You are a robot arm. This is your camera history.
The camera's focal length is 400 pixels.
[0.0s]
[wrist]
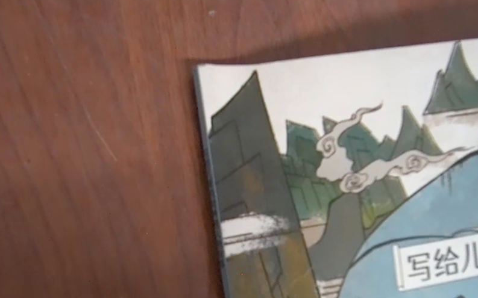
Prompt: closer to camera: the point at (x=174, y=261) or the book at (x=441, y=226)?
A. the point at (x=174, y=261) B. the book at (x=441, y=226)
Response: A. the point at (x=174, y=261)

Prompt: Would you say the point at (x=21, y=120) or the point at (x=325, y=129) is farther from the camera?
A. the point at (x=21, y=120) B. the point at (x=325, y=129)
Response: B. the point at (x=325, y=129)

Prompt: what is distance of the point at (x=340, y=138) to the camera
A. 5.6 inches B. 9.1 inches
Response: A. 5.6 inches

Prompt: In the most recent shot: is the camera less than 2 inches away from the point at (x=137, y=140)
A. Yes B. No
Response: B. No

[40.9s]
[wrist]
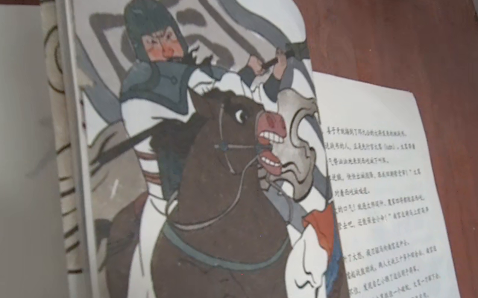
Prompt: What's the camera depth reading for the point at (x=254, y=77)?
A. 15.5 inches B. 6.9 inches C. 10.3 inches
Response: B. 6.9 inches

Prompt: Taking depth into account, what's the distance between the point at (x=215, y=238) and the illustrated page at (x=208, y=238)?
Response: 0.1 inches

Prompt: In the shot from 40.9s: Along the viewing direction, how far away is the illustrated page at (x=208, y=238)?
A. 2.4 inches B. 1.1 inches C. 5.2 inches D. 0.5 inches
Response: C. 5.2 inches

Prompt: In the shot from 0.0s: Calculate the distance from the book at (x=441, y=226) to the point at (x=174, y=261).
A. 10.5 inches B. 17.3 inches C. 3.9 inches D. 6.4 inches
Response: C. 3.9 inches

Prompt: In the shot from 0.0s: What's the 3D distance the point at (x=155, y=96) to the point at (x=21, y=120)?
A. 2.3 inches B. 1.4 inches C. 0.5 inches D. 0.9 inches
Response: B. 1.4 inches

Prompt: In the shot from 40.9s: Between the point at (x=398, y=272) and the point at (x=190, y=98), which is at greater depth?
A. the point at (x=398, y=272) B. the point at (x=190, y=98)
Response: A. the point at (x=398, y=272)

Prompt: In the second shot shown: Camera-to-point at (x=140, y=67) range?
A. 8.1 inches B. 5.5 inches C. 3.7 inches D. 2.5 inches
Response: B. 5.5 inches

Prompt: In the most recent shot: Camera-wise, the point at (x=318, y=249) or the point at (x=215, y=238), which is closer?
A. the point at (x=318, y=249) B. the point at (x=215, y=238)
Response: B. the point at (x=215, y=238)

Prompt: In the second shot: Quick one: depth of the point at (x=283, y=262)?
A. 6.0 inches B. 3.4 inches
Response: A. 6.0 inches

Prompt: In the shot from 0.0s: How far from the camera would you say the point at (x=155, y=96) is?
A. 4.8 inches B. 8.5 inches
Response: A. 4.8 inches

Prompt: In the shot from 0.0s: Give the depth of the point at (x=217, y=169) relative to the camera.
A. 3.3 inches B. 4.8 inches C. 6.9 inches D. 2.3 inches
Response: B. 4.8 inches

